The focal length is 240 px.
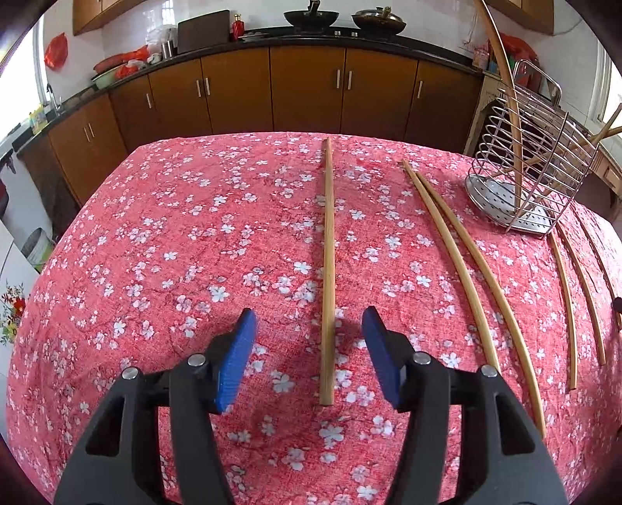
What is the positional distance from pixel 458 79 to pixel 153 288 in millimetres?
1442

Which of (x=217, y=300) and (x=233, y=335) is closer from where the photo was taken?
(x=233, y=335)

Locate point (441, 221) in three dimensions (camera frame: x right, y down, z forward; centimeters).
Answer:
(10.1, -2.4, 16.5)

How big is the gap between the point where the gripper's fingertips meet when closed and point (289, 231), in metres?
0.060

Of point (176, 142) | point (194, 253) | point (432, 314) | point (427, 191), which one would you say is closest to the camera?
point (432, 314)

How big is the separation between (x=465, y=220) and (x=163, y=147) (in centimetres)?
35.5

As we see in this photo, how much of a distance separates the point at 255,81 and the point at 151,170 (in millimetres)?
1064

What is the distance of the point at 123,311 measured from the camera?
11.7cm

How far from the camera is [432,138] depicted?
113.5 cm

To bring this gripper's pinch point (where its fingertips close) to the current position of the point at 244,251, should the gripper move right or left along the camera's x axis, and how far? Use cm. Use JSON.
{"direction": "left", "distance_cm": 4.2}

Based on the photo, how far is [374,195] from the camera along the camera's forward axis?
0.623ft

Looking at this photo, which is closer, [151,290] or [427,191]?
[151,290]

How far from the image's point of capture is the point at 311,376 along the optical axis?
0.104 meters

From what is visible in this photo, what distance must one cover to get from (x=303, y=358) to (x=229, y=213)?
0.119 meters

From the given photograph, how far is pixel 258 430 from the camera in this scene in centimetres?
8.6

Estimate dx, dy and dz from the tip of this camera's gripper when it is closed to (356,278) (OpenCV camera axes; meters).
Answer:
(0.028, -0.020, 0.009)

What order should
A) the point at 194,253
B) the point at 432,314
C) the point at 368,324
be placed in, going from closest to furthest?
the point at 368,324 < the point at 432,314 < the point at 194,253

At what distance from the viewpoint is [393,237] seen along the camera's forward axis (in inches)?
6.37

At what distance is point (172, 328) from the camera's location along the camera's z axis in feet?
0.375

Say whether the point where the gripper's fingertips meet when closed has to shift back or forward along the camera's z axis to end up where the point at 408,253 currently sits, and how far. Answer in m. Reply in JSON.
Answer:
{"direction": "forward", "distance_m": 0.022}

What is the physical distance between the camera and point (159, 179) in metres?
0.205

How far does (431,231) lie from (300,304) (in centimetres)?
11.4

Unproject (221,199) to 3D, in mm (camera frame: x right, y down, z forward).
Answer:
(-73, -43, 185)

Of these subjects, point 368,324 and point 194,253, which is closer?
point 368,324

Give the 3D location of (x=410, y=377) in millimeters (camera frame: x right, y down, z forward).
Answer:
(33, 41, 66)

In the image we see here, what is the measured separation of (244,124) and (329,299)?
51.47 inches

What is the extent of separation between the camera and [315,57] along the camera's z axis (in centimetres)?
85.2
